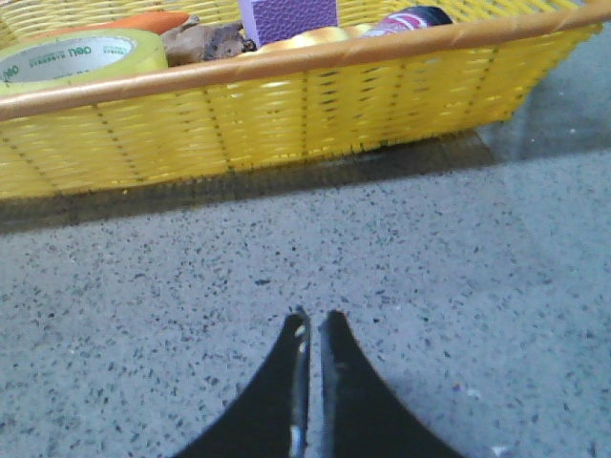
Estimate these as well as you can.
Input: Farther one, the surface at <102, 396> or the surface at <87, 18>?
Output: The surface at <87, 18>
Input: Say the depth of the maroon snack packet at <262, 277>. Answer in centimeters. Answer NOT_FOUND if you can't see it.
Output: NOT_FOUND
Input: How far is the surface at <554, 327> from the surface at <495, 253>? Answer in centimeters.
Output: 4.0 cm
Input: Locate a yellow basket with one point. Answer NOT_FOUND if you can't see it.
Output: <287, 106>
